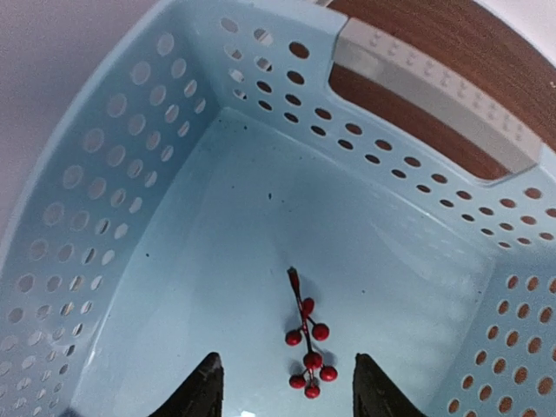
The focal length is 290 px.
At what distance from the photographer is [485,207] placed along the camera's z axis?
4.42 inches

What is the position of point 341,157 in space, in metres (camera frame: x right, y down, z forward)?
(0.029, -0.031, 0.146)

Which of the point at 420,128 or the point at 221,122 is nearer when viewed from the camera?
the point at 420,128

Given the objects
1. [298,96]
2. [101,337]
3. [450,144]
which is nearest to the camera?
[450,144]

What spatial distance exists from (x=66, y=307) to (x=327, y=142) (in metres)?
0.15

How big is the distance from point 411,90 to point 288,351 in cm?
13.0

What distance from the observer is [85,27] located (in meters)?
0.14

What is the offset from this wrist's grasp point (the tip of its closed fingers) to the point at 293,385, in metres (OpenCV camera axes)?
(0.003, 0.033, 0.041)

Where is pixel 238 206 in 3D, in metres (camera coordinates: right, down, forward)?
(-0.024, -0.006, 0.151)

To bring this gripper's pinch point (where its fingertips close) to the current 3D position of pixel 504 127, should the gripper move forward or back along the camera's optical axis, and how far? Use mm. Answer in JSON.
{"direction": "back", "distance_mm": 19}

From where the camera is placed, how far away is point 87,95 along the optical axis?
74 mm

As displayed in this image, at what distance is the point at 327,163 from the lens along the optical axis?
153mm

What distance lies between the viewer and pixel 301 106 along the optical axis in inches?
4.82

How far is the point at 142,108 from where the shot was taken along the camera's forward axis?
101 millimetres

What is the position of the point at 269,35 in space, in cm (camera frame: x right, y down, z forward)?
(-0.5, -6.4, 8.9)

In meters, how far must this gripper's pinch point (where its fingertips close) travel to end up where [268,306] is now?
0.05

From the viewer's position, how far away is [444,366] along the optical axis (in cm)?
13.7

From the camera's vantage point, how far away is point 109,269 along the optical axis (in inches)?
5.16

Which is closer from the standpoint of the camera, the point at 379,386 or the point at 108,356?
the point at 379,386

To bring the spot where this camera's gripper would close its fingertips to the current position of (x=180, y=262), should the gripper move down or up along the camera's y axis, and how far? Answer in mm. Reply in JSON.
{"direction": "up", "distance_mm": 29}

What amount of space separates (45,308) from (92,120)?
0.08m

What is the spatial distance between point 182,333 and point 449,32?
28.4 cm

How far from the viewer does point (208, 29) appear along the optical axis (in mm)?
96

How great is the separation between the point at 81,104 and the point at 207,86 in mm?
71

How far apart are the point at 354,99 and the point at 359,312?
10.3cm

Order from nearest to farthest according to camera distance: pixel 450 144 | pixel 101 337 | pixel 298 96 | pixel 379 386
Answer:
pixel 379 386
pixel 450 144
pixel 298 96
pixel 101 337
